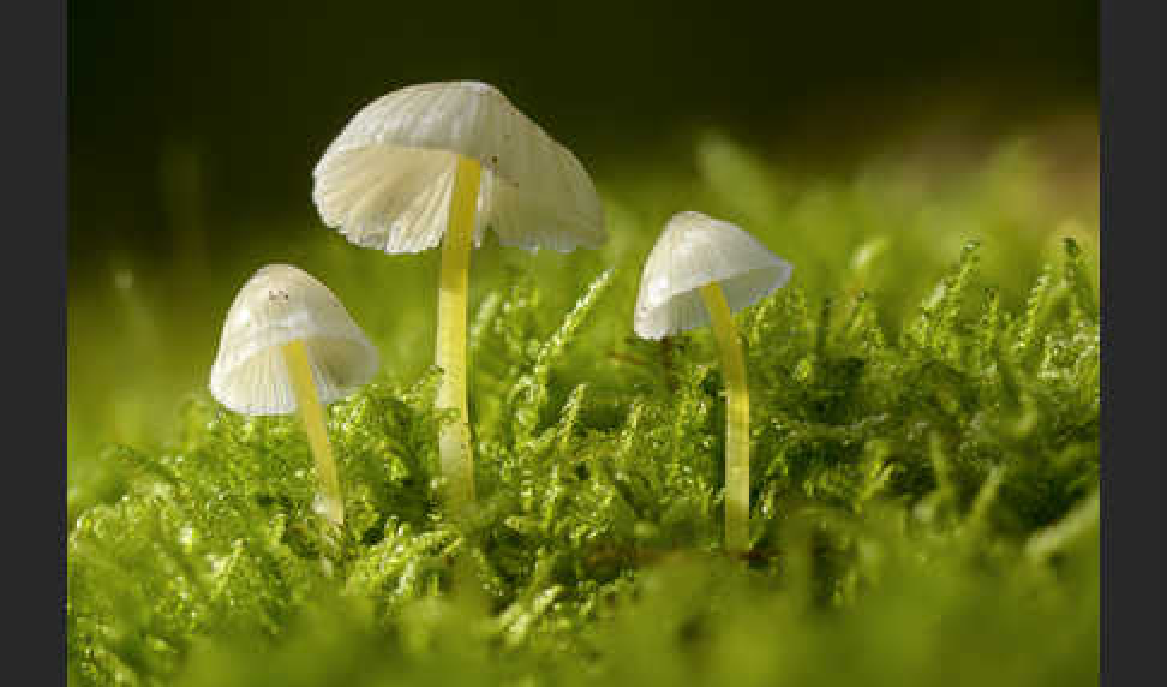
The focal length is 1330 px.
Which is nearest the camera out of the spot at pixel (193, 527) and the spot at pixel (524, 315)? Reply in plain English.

The nearer to the camera, of the spot at pixel (193, 527) and the spot at pixel (524, 315), is the spot at pixel (193, 527).

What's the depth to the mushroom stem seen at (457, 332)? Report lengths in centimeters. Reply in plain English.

The estimated depth of the mushroom stem seen at (457, 332) from the camera is 10.2 centimeters.

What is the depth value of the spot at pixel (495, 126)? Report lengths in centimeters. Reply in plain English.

The spot at pixel (495, 126) appears at a camera distance of 9.3 centimeters.

